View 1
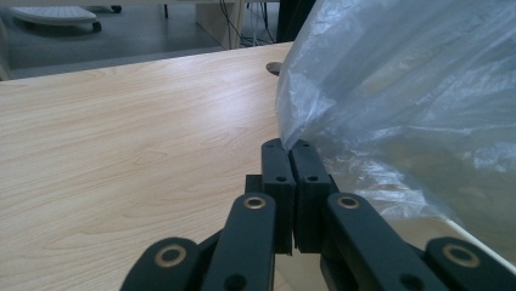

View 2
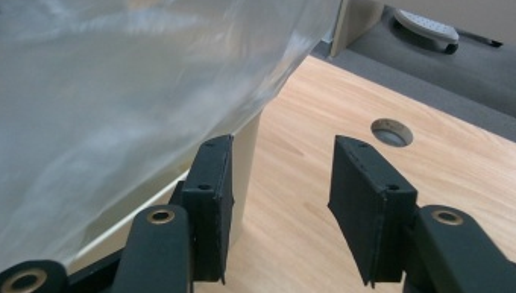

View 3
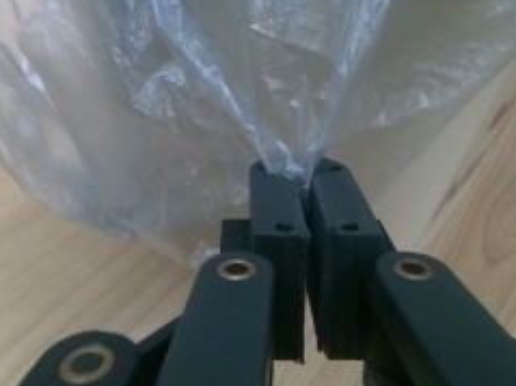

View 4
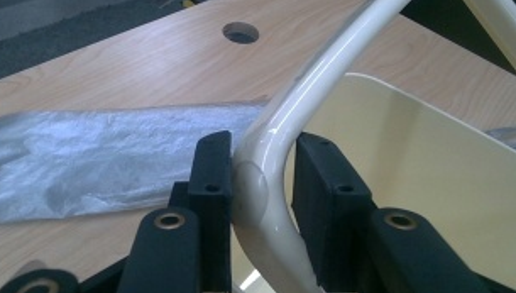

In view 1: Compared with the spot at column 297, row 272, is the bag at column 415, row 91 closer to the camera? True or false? True
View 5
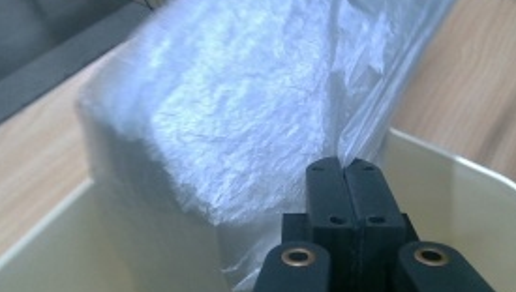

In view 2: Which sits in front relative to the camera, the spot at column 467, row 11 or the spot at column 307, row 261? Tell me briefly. Going with the spot at column 307, row 261.
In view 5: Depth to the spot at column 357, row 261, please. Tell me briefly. 7.8 cm from the camera.
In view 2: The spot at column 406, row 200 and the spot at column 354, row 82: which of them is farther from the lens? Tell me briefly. That would be the spot at column 354, row 82.
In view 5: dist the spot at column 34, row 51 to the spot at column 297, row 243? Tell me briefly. approx 179.2 cm
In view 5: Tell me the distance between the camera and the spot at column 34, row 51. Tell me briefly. It's roughly 161.9 cm from the lens.
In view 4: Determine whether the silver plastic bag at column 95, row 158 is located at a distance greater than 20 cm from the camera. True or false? True
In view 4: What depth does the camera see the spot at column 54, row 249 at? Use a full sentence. The camera is 26.5 cm from the spot at column 54, row 249.
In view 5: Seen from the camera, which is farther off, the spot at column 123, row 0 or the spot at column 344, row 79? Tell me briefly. the spot at column 123, row 0
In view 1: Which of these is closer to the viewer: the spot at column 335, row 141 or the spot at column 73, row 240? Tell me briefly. Pretty sure it's the spot at column 335, row 141.
